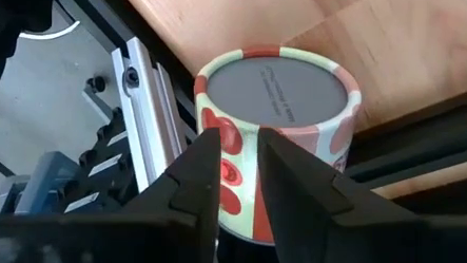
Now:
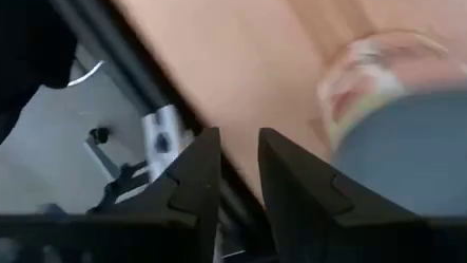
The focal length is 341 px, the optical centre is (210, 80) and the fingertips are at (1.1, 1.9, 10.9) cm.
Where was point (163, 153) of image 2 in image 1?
[134, 88]
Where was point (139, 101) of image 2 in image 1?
[108, 41]
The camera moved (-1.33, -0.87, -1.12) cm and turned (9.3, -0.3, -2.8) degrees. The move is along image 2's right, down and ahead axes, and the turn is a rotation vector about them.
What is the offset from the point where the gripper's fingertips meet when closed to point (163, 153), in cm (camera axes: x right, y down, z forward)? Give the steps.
In image 1: (134, 88)
Lens distortion: small
Without the rotation = (134, 88) rotated by (-9.3, 0.3, 2.8) degrees = (133, 140)
Shift in x = 133 - 163 = -30 px
Pixels from centre = 133 - 210 = -77 px
Depth = (focal length · move right - pixels from centre · move ahead) / shift = (341 · (-1.33) - (-77) · (-1.12)) / (-30) = (-453.53 - 86.24) / (-30) = -539.77 / (-30) = 18.0 cm
Right of the camera = (x - centre x) · depth / focal length = (163 - 210) · 18.0 / 341 = -2.5 cm
Down from the camera = (y - centre y) · depth / focal length = (153 - 80) · 18.0 / 341 = 3.9 cm
From the fingertips = (right, down, depth) - fingertips = (-2.5, 3.9, 18.0) - (1.1, 1.9, 10.9) = (-3.6, 2.0, 7.1) cm
Would the fingertips close on that exact spot? no
